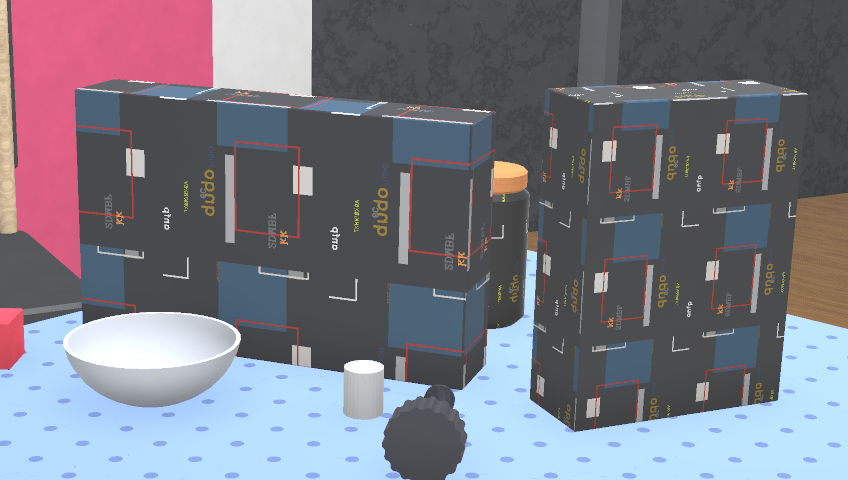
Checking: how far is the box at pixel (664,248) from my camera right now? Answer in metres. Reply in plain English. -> The depth at the box at pixel (664,248) is 0.92 meters.
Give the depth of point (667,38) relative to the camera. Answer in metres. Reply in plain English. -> Point (667,38) is at a depth of 4.22 meters.
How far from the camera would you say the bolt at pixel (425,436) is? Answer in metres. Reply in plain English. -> In camera coordinates, the bolt at pixel (425,436) has a depth of 0.83 meters.
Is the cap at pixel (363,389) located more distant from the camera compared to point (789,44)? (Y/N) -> N
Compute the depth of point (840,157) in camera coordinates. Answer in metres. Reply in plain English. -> Point (840,157) appears at a camera distance of 4.70 meters.
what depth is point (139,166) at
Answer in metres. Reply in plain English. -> Measured from the camera, point (139,166) is 1.03 meters away.
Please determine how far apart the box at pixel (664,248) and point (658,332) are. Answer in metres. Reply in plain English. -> As the crow flies, the box at pixel (664,248) to point (658,332) is 0.06 meters.
